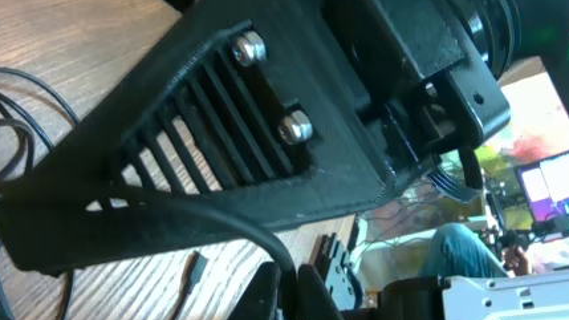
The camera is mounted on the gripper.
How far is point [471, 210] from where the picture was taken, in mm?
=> It's about 2360 millimetres away.
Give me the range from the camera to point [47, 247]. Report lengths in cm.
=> 8.6 centimetres, roughly.
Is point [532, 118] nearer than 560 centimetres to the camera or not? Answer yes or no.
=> Yes.
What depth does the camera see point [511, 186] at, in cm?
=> It's 230.6 centimetres away.
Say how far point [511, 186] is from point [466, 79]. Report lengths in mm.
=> ~2513 millimetres
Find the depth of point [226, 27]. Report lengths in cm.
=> Looks like 9.4 centimetres.
